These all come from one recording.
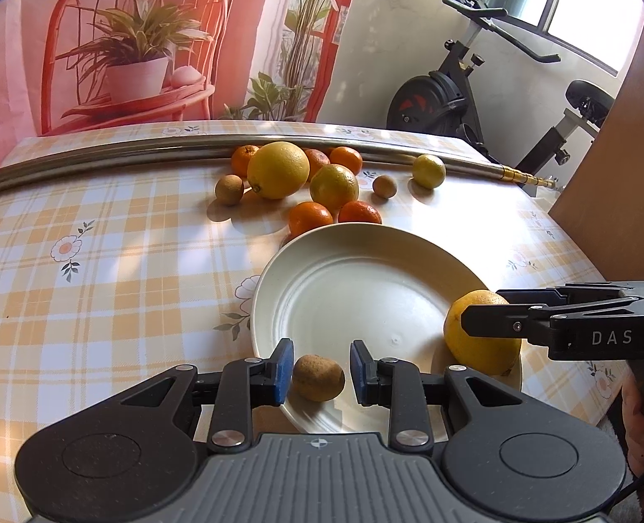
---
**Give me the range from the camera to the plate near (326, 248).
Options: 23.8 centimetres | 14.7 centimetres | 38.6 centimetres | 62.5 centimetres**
23.8 centimetres

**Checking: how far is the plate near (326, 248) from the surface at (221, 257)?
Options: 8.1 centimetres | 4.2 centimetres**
8.1 centimetres

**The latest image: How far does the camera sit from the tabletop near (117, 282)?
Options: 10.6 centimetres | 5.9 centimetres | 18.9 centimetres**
18.9 centimetres

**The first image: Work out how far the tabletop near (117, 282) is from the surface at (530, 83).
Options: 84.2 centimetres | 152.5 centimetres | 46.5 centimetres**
152.5 centimetres

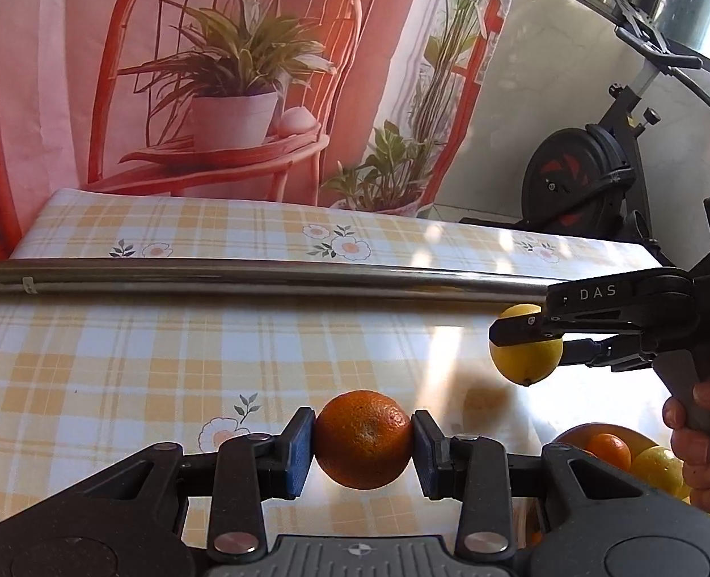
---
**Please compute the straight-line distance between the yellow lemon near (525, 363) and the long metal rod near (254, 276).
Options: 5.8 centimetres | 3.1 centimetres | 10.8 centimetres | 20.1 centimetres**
20.1 centimetres

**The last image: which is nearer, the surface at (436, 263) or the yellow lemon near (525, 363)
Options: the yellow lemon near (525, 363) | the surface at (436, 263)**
the yellow lemon near (525, 363)

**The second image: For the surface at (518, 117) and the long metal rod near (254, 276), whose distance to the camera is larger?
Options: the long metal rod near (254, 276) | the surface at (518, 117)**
the surface at (518, 117)

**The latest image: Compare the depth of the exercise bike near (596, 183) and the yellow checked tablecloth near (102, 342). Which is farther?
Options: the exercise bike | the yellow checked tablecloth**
the exercise bike

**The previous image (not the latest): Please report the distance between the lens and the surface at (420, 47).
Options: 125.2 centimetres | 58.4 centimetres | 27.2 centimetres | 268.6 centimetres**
125.2 centimetres

